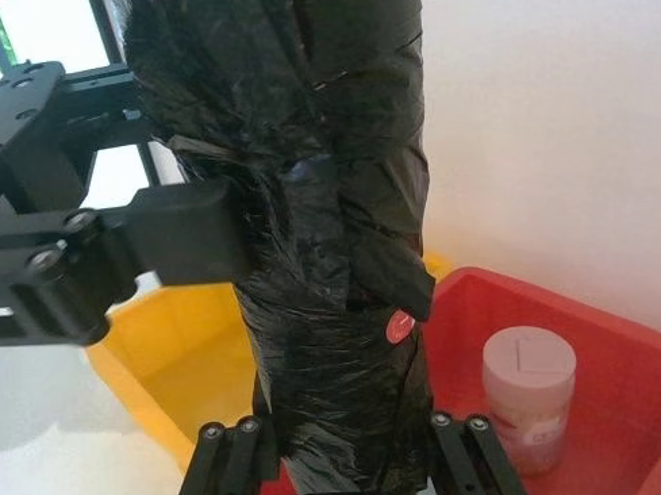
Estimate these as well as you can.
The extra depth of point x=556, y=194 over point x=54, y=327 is 32.5 centimetres.
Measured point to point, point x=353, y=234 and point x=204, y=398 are 36.1 centimetres apart.
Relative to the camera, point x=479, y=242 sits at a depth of 48.9 centimetres.
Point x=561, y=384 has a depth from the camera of 28.5 centimetres.
